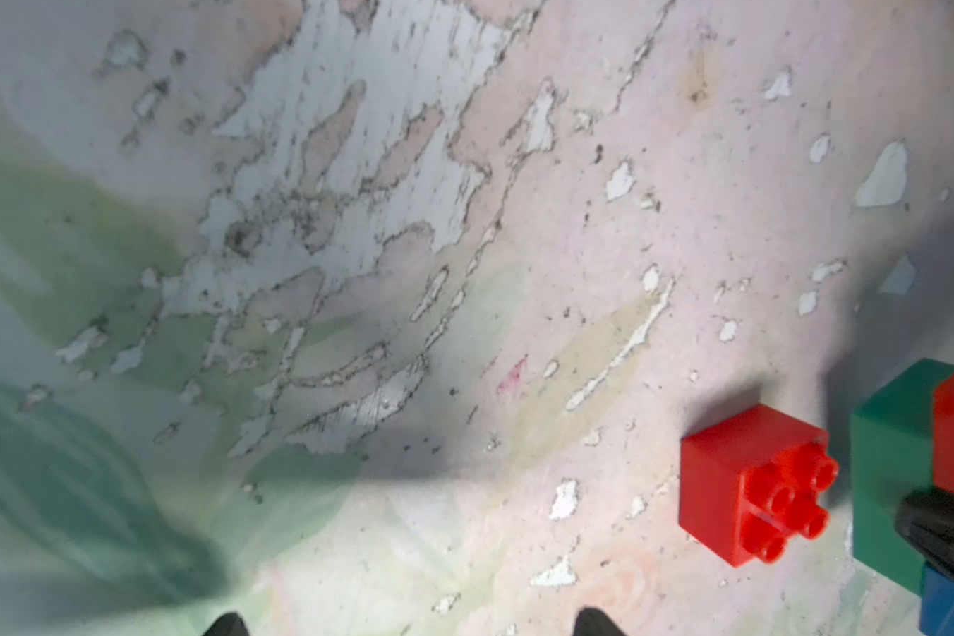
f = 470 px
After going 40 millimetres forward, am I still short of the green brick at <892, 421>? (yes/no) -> yes
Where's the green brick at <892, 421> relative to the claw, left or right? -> right
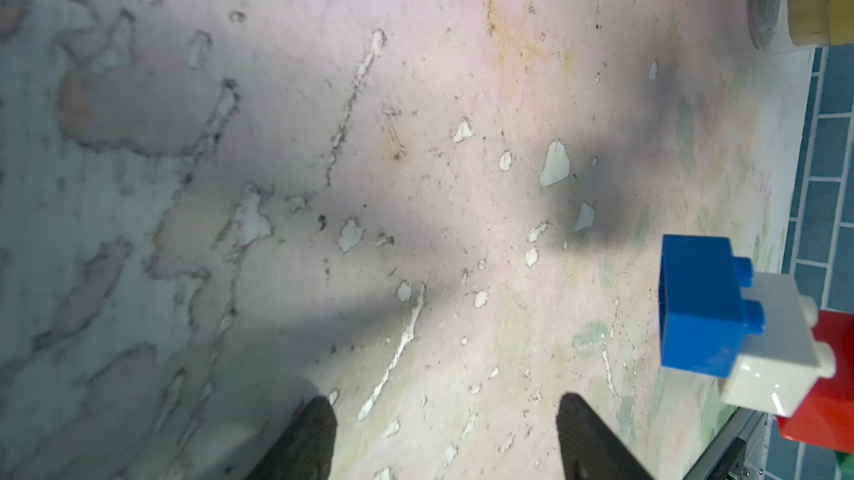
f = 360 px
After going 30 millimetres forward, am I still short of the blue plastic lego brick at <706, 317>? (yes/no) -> no
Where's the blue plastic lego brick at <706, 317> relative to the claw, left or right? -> right
